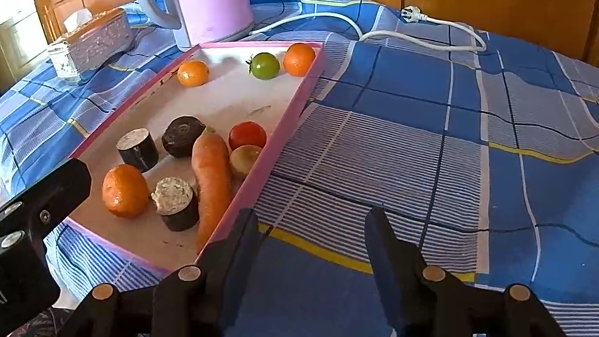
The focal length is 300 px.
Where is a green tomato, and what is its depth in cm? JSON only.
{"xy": [263, 65], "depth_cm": 33.1}
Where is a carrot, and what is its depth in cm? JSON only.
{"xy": [209, 152], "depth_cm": 21.0}
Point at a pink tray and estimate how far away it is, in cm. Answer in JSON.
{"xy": [234, 96], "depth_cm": 32.3}
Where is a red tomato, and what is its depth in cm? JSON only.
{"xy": [247, 132], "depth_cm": 23.5}
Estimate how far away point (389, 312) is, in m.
0.072
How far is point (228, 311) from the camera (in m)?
0.067
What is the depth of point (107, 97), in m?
0.378
